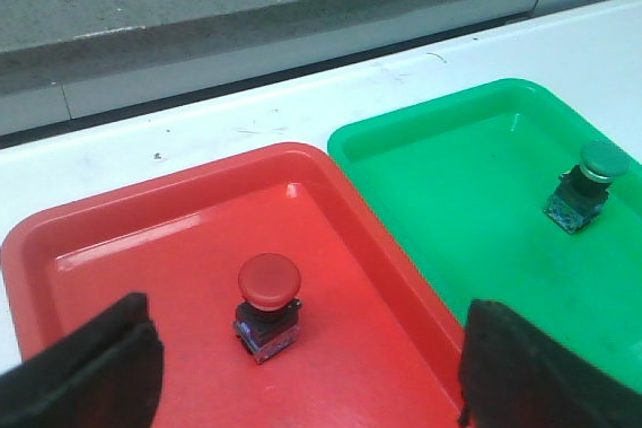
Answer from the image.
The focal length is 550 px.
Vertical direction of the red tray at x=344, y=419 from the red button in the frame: down
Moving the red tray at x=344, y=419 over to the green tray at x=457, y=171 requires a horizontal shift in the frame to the right.
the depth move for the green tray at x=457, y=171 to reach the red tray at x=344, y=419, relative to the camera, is closer
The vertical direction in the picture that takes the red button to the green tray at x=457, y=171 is up.
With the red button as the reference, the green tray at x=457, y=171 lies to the right in the picture.
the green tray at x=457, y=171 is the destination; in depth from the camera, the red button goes farther
